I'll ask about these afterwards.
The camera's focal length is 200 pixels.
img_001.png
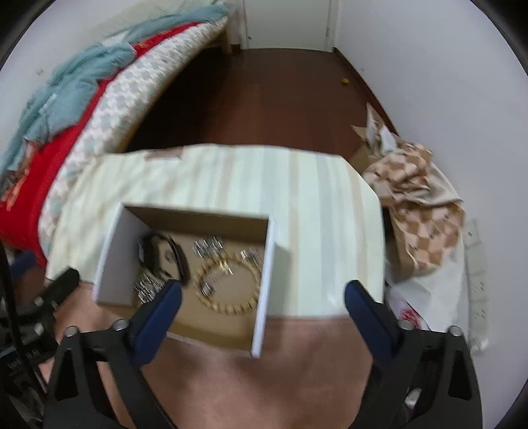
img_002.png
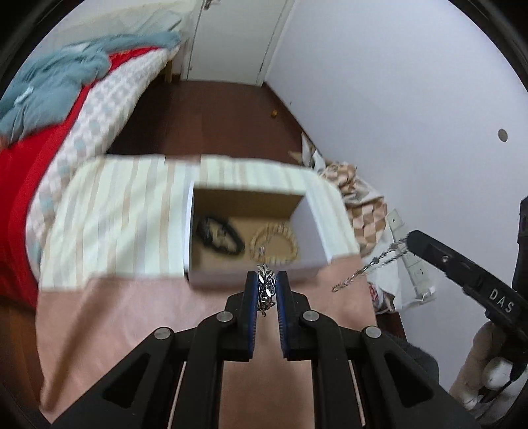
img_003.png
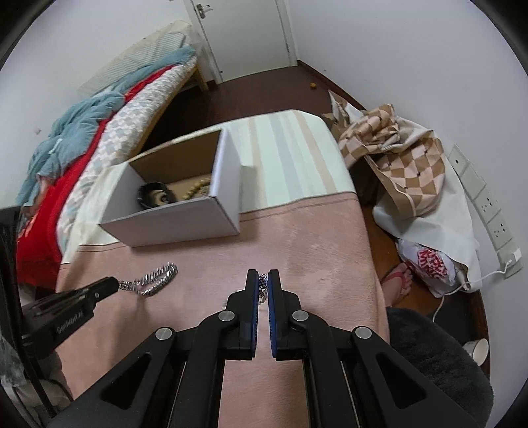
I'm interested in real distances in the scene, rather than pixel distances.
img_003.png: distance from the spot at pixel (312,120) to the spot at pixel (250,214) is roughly 19.3 centimetres
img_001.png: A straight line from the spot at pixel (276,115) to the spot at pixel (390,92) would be 68.5 centimetres long.
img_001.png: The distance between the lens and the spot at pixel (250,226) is 20.1 centimetres.
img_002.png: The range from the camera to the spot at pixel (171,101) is 130.5 centimetres.
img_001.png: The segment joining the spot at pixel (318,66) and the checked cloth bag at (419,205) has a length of 146.1 centimetres.
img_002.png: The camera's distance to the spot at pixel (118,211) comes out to 26.4 centimetres.
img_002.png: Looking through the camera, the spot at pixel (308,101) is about 130.5 centimetres away.
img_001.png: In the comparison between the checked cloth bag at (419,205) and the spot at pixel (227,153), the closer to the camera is the spot at pixel (227,153).
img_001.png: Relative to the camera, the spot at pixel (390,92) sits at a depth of 78.7 centimetres.
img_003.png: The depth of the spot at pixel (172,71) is 100.9 centimetres.
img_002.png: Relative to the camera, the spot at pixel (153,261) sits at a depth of 25.0 centimetres.
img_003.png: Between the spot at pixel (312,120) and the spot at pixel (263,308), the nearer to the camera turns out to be the spot at pixel (263,308).
